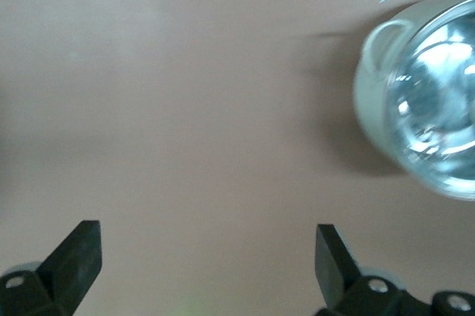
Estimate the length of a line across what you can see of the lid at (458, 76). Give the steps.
True span ≈ 22.5 cm
Edge pixels: (458, 5), (458, 197)
Span in pixels = 197 - 5 = 192 px
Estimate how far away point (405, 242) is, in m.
0.60
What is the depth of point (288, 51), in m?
0.55
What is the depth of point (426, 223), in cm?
59.1
